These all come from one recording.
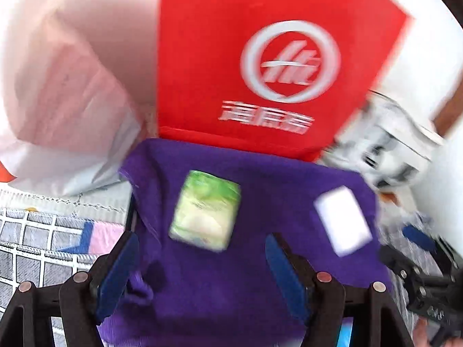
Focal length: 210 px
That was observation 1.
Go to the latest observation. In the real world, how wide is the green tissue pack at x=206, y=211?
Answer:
6.2 centimeters.
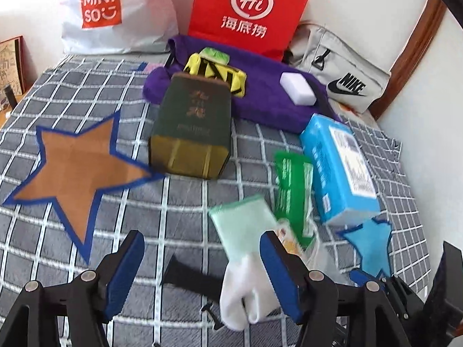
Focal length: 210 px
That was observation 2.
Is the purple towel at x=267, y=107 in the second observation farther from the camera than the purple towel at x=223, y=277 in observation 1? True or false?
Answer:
True.
